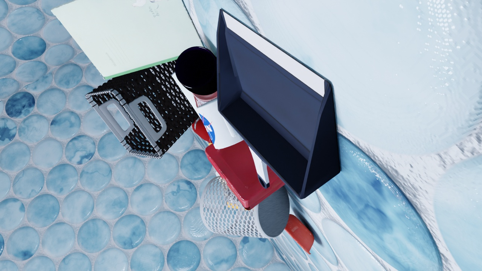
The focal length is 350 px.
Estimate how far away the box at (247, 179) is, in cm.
75.3
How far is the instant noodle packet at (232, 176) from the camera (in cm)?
101.6
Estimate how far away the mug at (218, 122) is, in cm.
67.7
